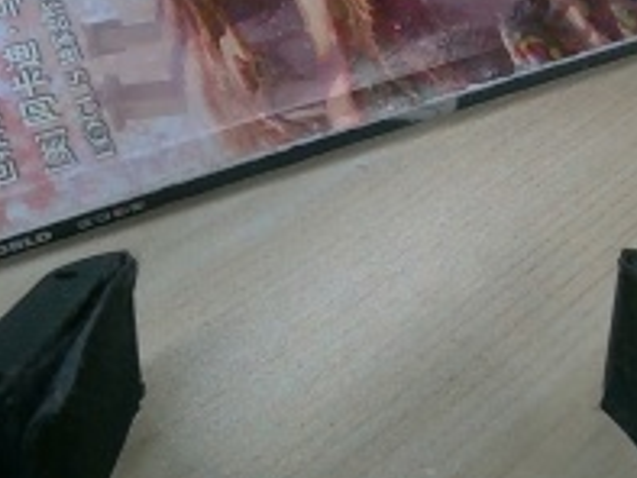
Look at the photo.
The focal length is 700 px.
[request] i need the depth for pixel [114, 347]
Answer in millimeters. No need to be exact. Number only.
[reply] 85
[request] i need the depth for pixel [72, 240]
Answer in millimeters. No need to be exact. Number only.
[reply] 124
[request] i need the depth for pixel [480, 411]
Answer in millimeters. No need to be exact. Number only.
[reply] 114
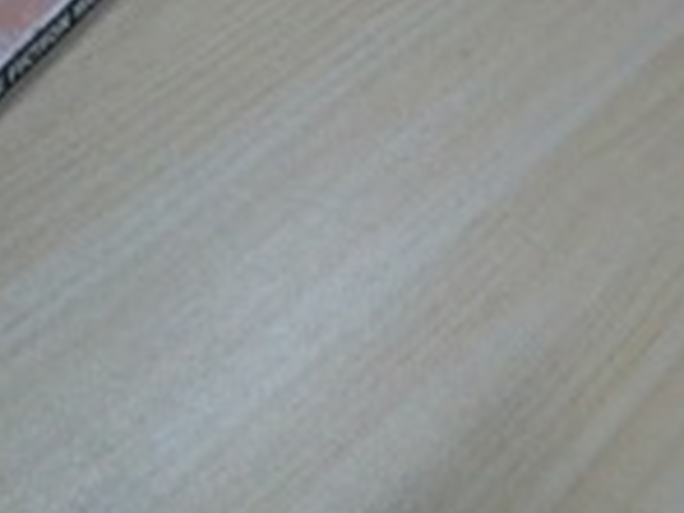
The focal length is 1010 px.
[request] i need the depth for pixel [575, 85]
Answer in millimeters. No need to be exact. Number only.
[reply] 169
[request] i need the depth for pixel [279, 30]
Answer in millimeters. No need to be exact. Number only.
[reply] 165
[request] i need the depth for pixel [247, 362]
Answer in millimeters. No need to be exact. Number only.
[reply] 132
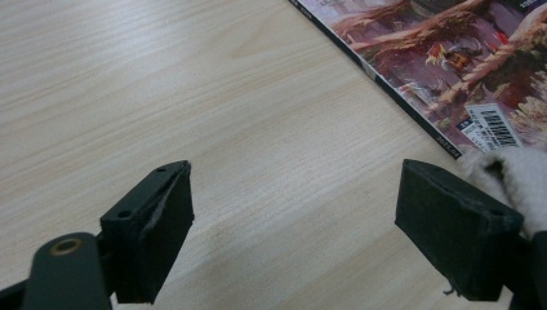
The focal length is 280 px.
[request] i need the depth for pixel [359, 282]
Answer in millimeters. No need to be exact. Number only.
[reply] 117
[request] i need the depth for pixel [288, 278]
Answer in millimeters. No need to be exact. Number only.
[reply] 117
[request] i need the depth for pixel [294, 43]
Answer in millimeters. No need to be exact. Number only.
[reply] 183
